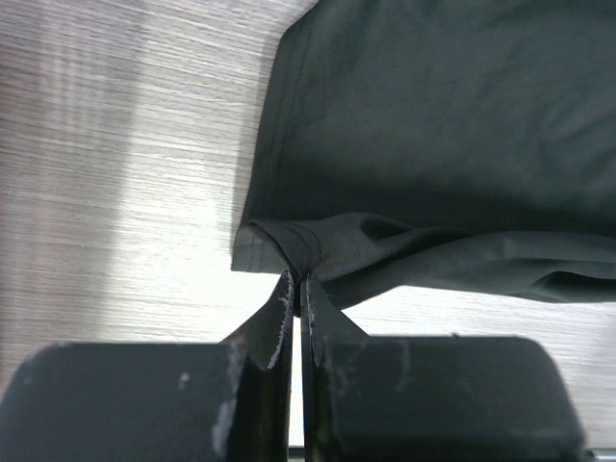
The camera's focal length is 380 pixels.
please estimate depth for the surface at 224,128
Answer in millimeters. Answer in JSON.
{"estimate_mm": 225}
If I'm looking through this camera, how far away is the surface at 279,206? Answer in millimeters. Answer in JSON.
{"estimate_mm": 248}
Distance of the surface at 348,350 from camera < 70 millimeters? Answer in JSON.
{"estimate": true}
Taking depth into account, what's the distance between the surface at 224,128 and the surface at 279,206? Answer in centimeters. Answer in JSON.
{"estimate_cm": 5.9}
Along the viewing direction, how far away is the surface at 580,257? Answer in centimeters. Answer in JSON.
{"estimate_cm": 28.6}
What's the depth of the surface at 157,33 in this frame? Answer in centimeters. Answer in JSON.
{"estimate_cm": 19.8}
